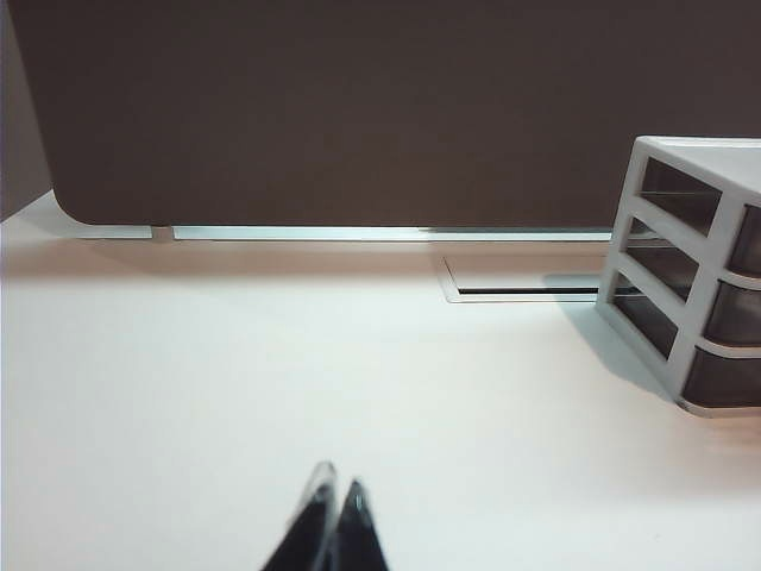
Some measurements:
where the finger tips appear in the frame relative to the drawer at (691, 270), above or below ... below
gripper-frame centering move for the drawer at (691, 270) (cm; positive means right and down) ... (22.0, 9.8)
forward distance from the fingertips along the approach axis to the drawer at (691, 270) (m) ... 0.281
